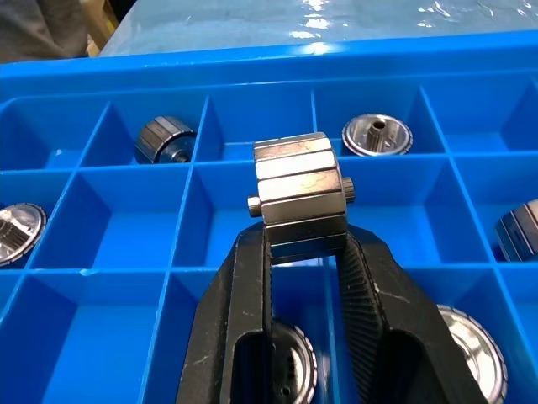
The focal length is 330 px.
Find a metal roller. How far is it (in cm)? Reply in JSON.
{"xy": [298, 189], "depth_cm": 8.6}
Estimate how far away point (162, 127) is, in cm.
15.4
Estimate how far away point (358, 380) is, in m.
0.073
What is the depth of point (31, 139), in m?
0.180
